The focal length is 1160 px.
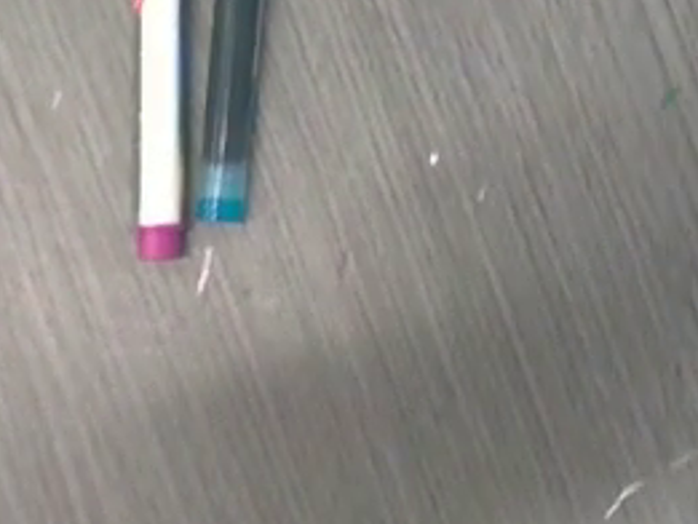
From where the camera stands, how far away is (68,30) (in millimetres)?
249

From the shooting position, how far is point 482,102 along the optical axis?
0.809 feet

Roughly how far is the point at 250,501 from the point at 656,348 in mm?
85

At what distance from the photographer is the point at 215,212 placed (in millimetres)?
242

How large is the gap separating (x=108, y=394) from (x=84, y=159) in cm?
5.2

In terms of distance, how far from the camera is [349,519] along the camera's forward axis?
0.250m

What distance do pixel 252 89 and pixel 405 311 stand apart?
55mm

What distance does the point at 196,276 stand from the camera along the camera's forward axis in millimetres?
250

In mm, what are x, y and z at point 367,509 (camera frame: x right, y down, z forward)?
(4, 52, 250)

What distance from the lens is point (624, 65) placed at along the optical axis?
245mm

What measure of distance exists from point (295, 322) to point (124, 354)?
0.038 meters

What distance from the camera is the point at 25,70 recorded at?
0.250 meters

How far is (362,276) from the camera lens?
9.80 inches

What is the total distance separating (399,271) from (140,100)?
63 mm

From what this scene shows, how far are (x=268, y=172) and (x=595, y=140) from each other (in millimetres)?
62

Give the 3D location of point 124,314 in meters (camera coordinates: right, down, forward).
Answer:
(-0.048, 0.011, 0.251)

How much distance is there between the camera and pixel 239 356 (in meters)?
0.250

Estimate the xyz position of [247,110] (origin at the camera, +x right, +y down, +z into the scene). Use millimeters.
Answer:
(-21, -31, 244)
